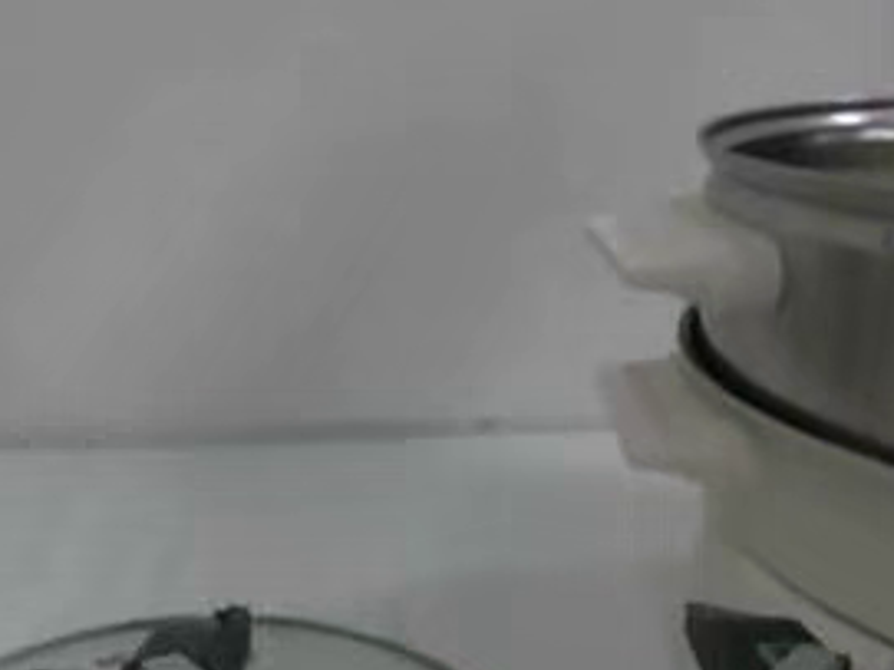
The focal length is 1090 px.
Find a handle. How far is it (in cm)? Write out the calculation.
Position in the image: (681, 252)
Opposite edges: (598, 250), (776, 250)
Size in pixels = 776 − 598 = 178 px
Physical size ≈ 5.3 cm
Distance = focal length × physical size ÷ size in pixels = 1090 × 5.3 ÷ 178 = 32.5 cm
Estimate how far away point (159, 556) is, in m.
0.560
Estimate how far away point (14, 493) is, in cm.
63.4
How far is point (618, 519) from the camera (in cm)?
58.7
